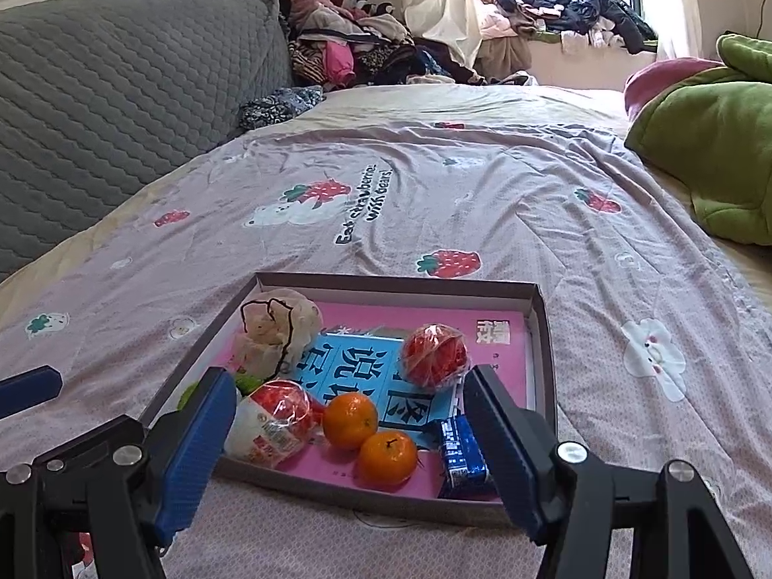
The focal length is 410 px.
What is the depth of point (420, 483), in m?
0.24
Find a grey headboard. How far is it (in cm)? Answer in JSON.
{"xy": [20, 160], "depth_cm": 60.5}
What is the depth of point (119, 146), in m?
0.87
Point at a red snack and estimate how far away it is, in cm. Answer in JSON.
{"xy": [435, 359], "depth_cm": 26.8}
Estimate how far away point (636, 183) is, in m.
0.53
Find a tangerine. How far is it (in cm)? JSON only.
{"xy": [350, 416], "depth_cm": 25.8}
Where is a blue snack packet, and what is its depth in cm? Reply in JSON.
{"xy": [468, 476], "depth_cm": 21.2}
